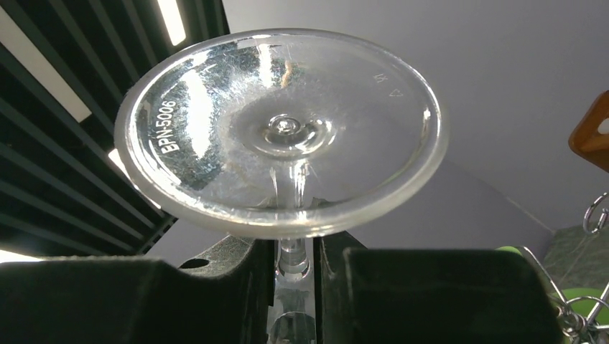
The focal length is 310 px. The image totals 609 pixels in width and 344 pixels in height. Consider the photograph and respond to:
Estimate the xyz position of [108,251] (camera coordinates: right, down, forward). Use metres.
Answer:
(-1.805, 0.730, 2.766)

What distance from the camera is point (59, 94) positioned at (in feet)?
5.141

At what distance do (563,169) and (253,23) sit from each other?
3.152 ft

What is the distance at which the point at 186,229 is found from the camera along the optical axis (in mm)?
811

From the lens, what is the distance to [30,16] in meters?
1.345

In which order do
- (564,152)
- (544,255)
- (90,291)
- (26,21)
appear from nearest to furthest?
(90,291)
(564,152)
(544,255)
(26,21)

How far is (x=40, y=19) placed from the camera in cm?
138.1

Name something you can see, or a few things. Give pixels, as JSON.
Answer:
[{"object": "stem", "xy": [292, 252]}]

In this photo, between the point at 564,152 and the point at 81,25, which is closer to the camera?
the point at 564,152

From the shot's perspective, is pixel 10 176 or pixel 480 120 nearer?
pixel 480 120

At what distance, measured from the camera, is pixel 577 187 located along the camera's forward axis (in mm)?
736

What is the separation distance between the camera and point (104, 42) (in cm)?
167.1

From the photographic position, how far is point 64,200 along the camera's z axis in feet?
6.835

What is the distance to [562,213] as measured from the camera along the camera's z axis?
827 millimetres

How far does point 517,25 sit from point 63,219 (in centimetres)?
271.4

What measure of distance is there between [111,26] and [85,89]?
368 mm

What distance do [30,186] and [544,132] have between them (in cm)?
244.5

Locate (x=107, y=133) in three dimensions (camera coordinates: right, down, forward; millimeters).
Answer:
(-1335, -244, 2033)
